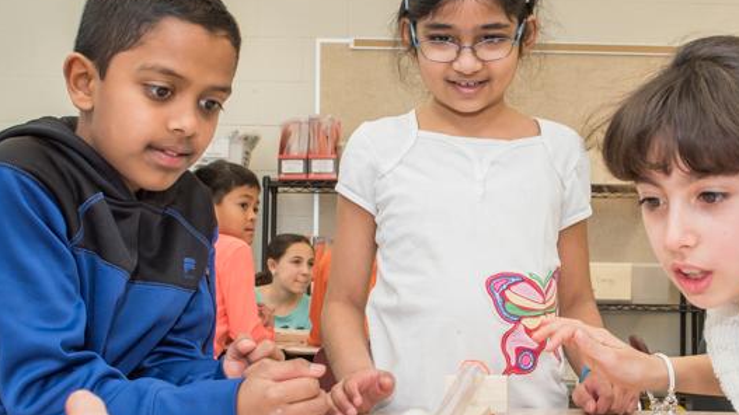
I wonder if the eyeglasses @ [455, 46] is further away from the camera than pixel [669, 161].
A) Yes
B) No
A)
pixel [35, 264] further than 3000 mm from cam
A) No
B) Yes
A)
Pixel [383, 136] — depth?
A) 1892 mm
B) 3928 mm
A)
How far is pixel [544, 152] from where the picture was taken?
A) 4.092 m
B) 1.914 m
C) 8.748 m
B)
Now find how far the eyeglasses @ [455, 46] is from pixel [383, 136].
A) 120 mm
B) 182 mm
B)
